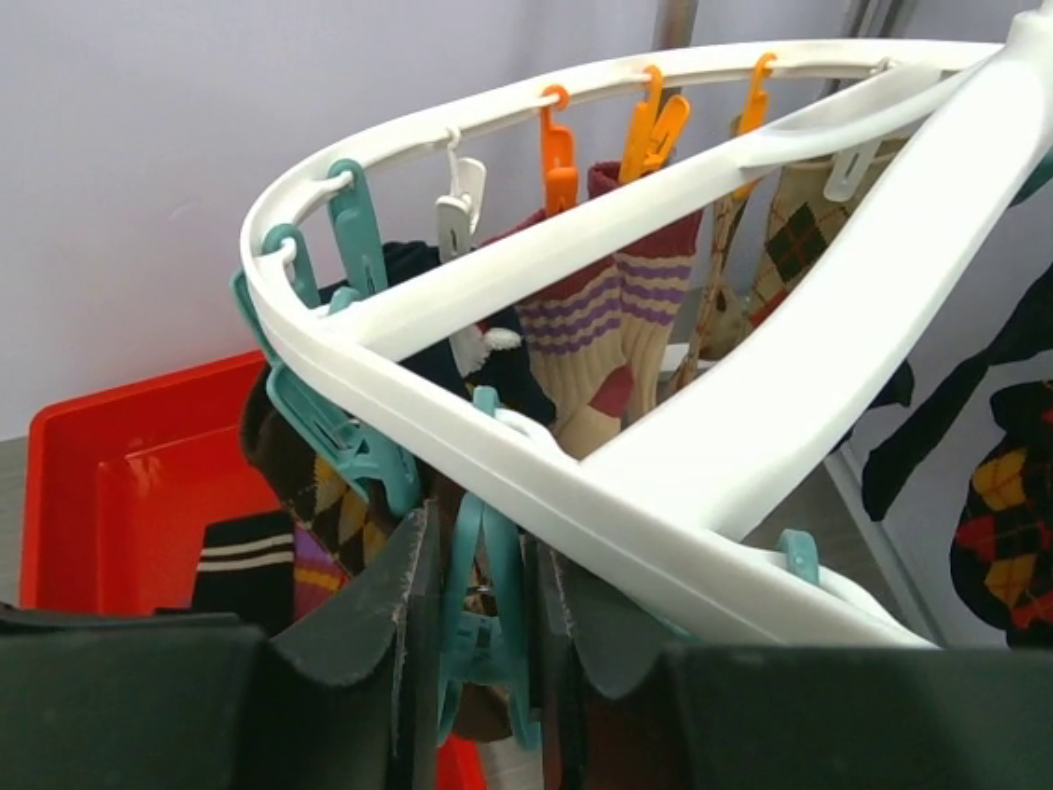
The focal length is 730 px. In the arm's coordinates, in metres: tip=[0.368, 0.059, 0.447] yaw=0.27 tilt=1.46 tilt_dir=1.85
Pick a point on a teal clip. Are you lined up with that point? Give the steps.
Teal clip: at (481, 647)
Spot straight below the gripper: (494, 534)
Offset right in the picture ~ -0.002 m
Offset up in the picture ~ -0.024 m
Picture right, in the arm's axes = (cos(yaw), sin(yaw)) = (cos(0.27), sin(0.27)) = (0.964, 0.267)
Picture up, in the arm's axes = (-sin(yaw), cos(yaw)) = (-0.267, 0.964)
Move = offset right * picture right + offset up * picture up = -0.002 * (0.964, 0.267) + (-0.024) * (-0.267, 0.964) = (0.004, -0.024) m
Target = tip + move = (0.368, 0.059) + (0.004, -0.024) = (0.372, 0.035) m
Length of the move = sqrt(0.004**2 + (-0.024)**2) = 0.024 m
Lined up (within 0.02 m)? 0.024 >= 0.02, so no
